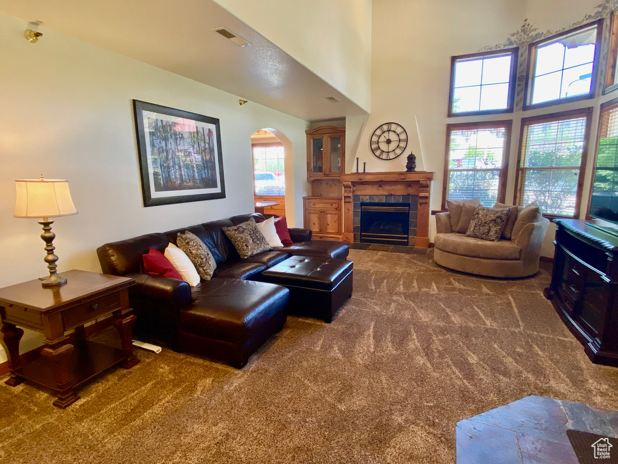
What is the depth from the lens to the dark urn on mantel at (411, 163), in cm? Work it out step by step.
Edges: (411, 151), (411, 172)
Real size across the view ≈ 36.3 cm
Apparent size = 172 − 151 = 21 px
Focal length ≈ 310 px
Distance = focal length × real size ÷ apparent size = 310 × 36.3 ÷ 21 = 535.9 cm
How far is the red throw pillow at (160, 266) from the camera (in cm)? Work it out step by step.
Edges: (151, 247), (179, 280)
Real size across the view ≈ 36.1 cm
Apparent size = √((179 − 151)² + (280 − 247)²) = 43 px
Distance = focal length × real size ÷ apparent size = 310 × 36.1 ÷ 43 = 260.3 cm
